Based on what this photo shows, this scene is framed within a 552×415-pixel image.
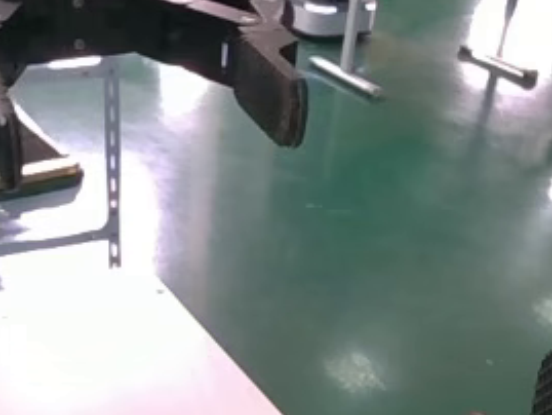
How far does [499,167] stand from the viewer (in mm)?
3395

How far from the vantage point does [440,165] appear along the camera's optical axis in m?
3.379

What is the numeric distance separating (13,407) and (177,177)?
88.31 inches

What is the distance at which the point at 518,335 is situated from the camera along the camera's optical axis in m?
2.395

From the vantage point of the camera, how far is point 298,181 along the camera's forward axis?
3.172 metres

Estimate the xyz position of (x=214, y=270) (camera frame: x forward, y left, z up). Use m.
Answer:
(2.598, 0.183, -0.185)

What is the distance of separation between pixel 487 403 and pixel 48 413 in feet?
4.673

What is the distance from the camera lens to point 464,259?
2.745 meters

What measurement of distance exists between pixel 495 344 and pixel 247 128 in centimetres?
155.7

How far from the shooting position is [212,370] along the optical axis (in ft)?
3.359

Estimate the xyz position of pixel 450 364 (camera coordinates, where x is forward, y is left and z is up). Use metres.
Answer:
(2.260, -0.430, -0.396)

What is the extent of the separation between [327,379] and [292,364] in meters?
0.099

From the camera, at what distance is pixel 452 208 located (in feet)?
10.013

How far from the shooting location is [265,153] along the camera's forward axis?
3.376 m

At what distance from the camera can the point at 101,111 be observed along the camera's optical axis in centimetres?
369.3

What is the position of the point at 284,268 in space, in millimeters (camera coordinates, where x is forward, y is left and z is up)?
(2625, -18, -181)

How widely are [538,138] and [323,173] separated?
1004mm

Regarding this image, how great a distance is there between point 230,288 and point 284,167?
846 mm
